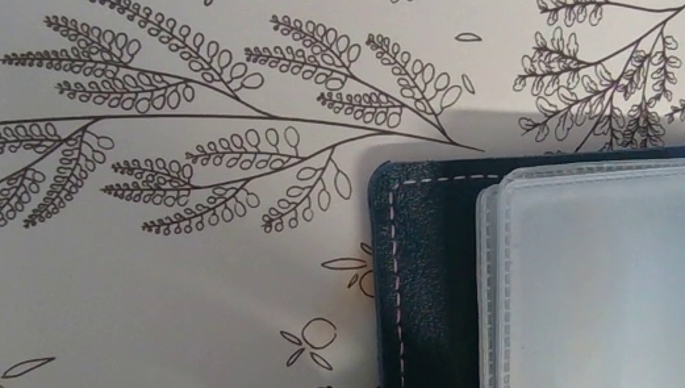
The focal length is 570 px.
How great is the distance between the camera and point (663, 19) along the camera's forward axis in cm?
10.9

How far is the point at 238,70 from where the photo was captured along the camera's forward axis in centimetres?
9.2

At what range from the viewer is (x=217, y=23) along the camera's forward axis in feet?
0.297

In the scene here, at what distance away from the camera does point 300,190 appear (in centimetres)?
9.6

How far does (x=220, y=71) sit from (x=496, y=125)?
49 millimetres

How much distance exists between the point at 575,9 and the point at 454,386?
72mm

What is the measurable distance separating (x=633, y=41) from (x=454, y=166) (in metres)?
0.046

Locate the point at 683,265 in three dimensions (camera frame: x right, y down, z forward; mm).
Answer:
(62, 13, 99)

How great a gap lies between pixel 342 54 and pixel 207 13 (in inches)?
0.86

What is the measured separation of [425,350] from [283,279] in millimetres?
27

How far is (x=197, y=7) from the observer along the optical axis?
0.090 metres

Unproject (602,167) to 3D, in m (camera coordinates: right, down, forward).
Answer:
(0.046, -0.005, 0.097)

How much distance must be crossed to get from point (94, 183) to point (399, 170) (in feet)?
0.157

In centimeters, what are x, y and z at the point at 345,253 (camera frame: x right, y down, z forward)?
(0.1, 1.0, 9.8)

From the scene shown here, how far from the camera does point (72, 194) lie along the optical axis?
0.088 metres

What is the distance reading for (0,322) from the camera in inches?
3.43

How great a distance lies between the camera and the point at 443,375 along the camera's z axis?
9.5 cm

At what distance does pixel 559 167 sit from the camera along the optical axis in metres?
0.096
